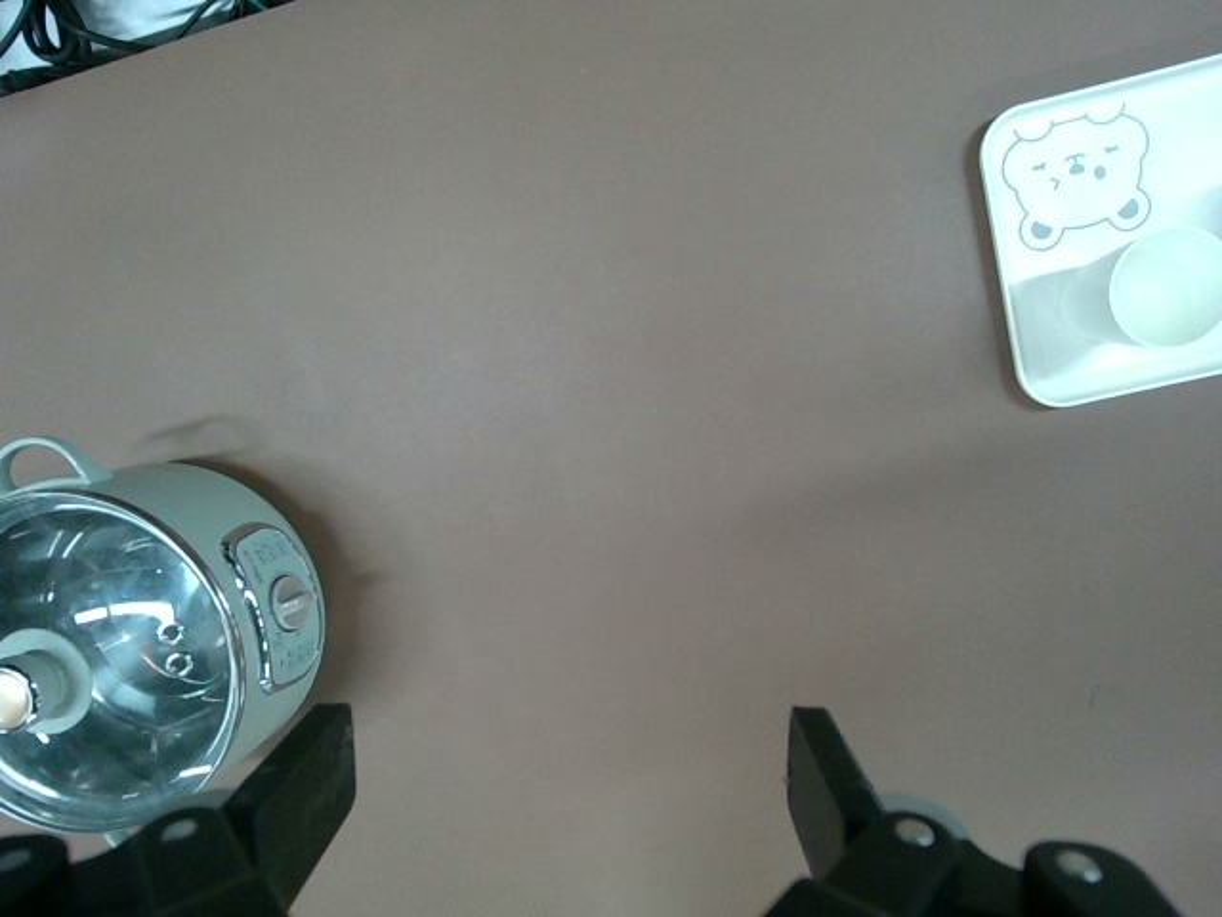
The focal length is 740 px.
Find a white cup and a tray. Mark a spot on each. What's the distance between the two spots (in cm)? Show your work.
White cup: pixel (1152, 295), depth: about 46.8 cm
Tray: pixel (1089, 170), depth: about 53.7 cm
Gap in the image plane: about 10.7 cm
Depth gap = 53.7 - 46.8 = 6.9 cm
Distance = sqrt(gap in the image plane^2 + depth gap^2) = sqrt(10.7^2 + 6.9^2) = 12.7 cm
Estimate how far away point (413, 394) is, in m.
0.60
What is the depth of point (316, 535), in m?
0.62
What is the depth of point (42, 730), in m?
0.47
